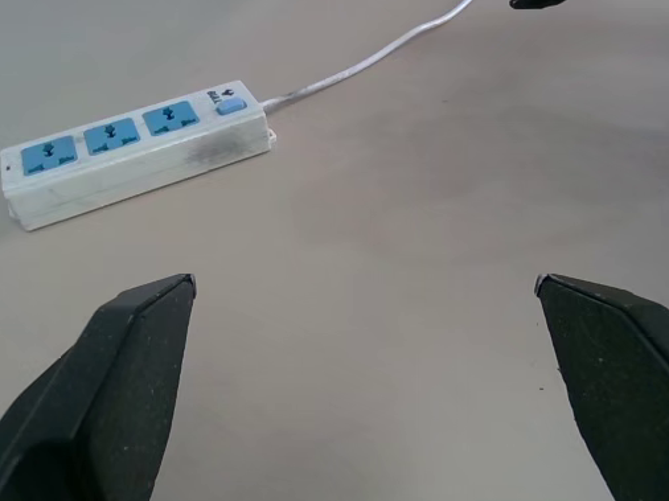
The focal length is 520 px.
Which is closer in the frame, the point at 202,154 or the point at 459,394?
the point at 459,394

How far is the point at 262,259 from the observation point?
1.007 feet

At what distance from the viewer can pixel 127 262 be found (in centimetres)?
30.6

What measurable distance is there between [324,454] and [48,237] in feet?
0.734

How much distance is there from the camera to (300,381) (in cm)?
25.1

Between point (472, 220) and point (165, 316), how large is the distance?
0.879 ft

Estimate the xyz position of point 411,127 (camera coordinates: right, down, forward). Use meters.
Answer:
(0.058, -0.093, 0.398)

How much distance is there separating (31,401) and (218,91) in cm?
35.5

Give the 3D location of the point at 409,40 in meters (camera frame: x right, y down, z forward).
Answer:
(0.070, -0.199, 0.496)

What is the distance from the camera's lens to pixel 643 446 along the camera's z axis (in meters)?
0.072

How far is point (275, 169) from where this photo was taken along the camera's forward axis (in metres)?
0.367

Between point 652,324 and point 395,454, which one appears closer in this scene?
point 652,324

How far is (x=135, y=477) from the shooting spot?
2.79 inches

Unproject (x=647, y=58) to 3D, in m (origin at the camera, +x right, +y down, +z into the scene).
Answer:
(0.267, -0.164, 0.454)

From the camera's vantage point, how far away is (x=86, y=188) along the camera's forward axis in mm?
333

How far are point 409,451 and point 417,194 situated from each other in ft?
0.563

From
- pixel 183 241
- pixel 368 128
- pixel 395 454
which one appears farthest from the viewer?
pixel 368 128

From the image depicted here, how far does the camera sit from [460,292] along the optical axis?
0.288 meters

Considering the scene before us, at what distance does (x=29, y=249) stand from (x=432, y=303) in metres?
0.246

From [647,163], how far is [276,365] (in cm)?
28.5

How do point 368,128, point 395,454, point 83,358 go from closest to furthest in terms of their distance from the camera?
1. point 83,358
2. point 395,454
3. point 368,128

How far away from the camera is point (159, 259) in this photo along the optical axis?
0.307 meters
